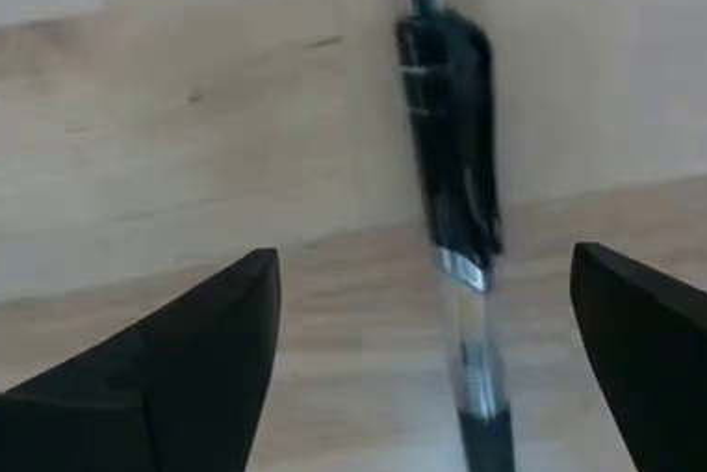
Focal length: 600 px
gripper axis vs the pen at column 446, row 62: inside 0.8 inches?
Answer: Nope.
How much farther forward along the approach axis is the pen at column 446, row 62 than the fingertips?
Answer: Close to 9 millimeters.
